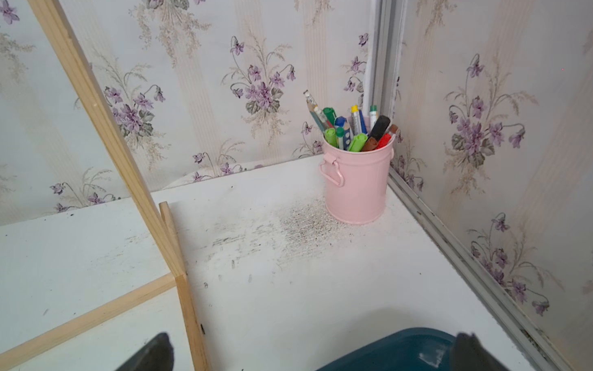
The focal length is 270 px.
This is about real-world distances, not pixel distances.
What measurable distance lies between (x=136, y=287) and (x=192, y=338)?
0.416ft

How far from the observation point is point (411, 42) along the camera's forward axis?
1.420 feet

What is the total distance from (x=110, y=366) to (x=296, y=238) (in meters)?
0.236

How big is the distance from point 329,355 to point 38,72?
51.5cm

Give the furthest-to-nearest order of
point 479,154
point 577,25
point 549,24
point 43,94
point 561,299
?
point 43,94
point 479,154
point 561,299
point 549,24
point 577,25

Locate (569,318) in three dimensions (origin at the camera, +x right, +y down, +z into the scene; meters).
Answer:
(0.292, 0.133, 0.275)

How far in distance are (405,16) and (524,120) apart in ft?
0.813

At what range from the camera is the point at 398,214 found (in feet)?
1.307

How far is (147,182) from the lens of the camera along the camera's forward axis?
1.700ft

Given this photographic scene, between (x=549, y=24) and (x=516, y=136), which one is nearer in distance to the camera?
(x=549, y=24)

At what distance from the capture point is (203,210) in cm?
44.4

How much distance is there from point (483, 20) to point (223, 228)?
41.3 cm

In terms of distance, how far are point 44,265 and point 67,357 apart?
16.0 cm

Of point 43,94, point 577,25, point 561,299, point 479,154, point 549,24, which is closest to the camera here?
point 577,25

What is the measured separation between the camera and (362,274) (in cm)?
33.0

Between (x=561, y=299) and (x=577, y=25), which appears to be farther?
(x=561, y=299)

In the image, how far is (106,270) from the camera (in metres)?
0.372

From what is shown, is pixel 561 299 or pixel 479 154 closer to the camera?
pixel 561 299

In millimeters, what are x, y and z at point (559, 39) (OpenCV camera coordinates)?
(241, -124, 242)

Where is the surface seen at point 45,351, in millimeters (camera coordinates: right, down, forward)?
(-263, 163, 297)

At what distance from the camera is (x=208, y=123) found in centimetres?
49.7

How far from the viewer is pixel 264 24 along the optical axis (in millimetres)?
437

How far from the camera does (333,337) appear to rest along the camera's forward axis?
0.910 feet
